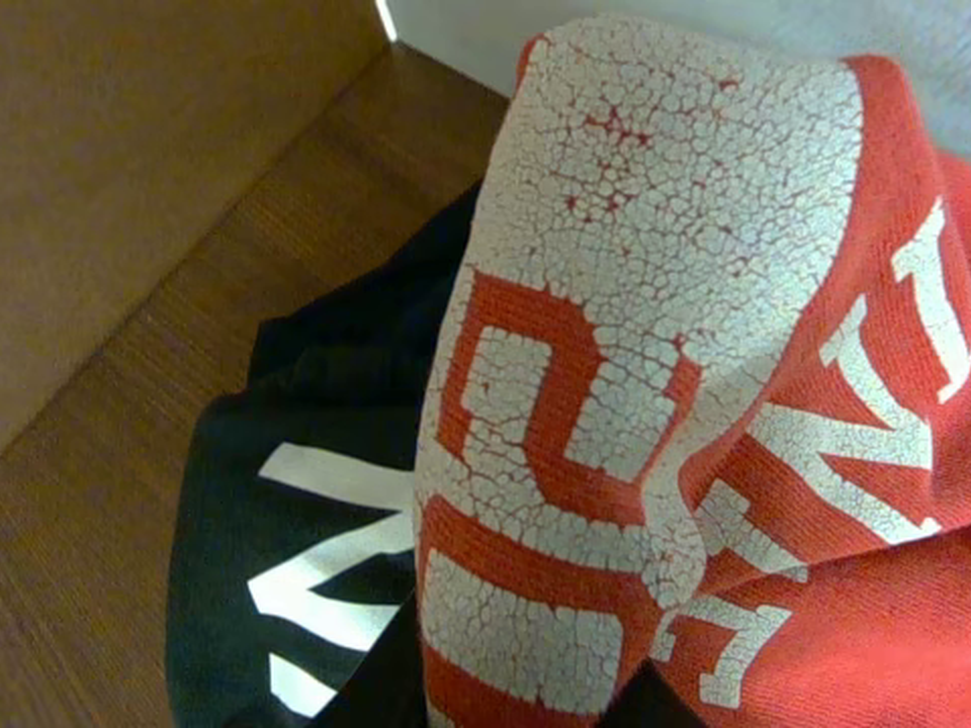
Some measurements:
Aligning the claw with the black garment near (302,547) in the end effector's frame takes 6.9 cm left and 7.5 cm down.
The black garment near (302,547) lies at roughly 21.4 cm from the camera.
